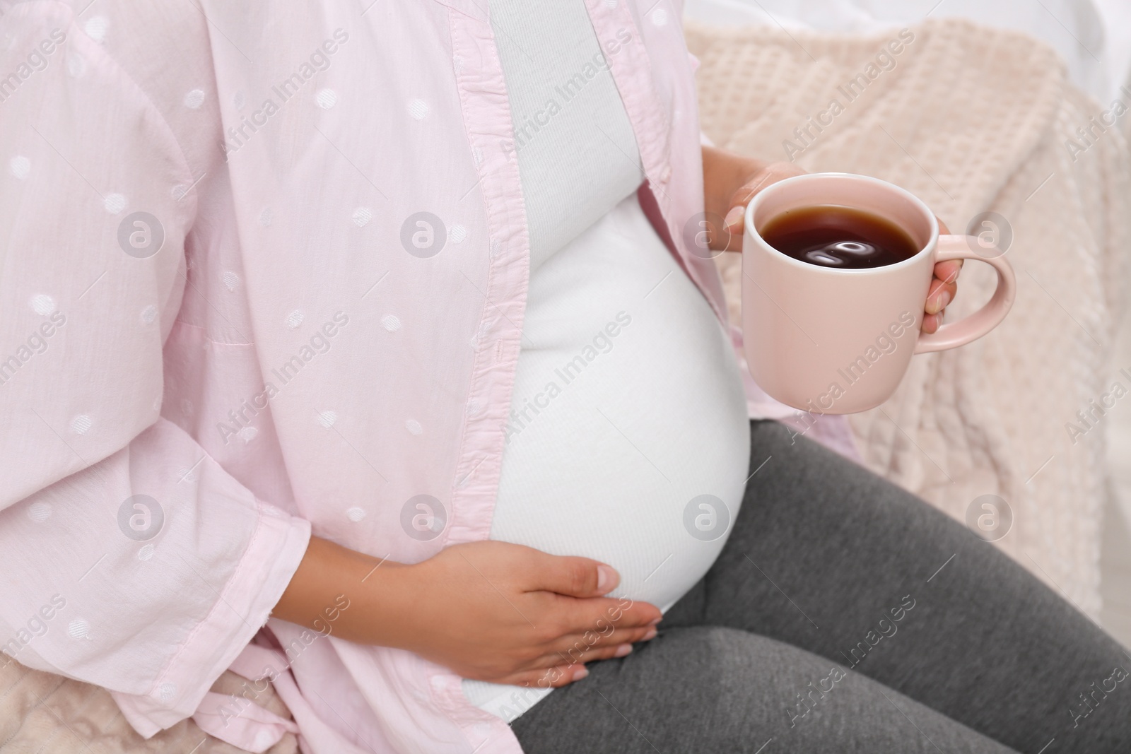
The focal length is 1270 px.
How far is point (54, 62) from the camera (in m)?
0.487
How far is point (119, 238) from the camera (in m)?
0.509
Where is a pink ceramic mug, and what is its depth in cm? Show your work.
Pixel: (848, 307)
Edges: (744, 338), (995, 250)
Apparent span = sqrt((995 - 744)^2 + (338 - 250)^2) = 266 px
Real span ≈ 11.8 cm
Distance from the camera = focal length * real span / apparent span = 1270 * 11.8 / 266 = 56.3 cm
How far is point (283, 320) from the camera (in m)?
0.566
